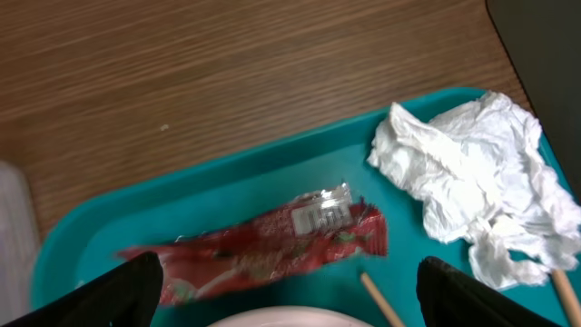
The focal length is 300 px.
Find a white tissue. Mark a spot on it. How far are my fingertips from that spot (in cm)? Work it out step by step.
Where the fingertips would meet: pixel (288, 268), depth ~ 9.5 cm
White tissue: pixel (463, 159), depth ~ 15.0 cm
Forward = object depth - fingertip depth = 15.0 - 9.5 = 5.5 cm
Right of the fingertips ~ 8.9 cm
Down from the fingertips ~ -3.6 cm
Total distance = sqrt(forward**2 + right**2 + down**2) = sqrt(5.5**2 + 8.9**2 + (-3.6)**2) = 11.1 cm
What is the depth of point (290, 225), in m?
0.172
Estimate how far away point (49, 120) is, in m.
0.198
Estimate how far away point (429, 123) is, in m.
0.160
